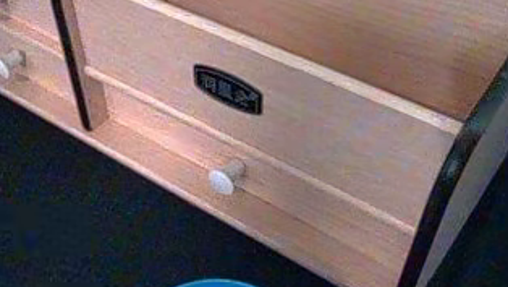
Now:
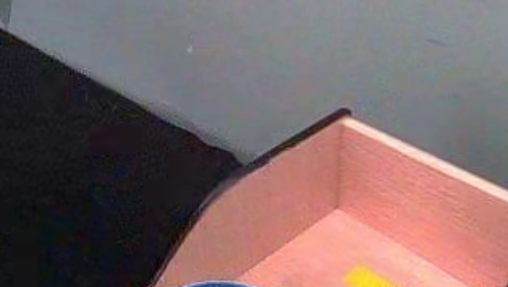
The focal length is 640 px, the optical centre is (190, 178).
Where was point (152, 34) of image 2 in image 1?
out of view
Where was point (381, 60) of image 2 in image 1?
out of view
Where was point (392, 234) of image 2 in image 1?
out of view
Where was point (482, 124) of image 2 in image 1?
out of view
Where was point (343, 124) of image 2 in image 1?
out of view
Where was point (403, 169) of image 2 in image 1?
out of view
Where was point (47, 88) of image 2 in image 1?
out of view
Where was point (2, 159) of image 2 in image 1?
out of view
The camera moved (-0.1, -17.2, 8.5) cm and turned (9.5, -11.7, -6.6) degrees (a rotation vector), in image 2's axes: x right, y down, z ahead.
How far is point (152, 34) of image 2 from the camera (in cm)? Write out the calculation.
In image 1: out of view, so can't triangulate
Estimated depth ~ 53.0 cm
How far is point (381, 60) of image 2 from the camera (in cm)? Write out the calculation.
In image 1: out of view, so can't triangulate
Estimated depth ~ 36.3 cm
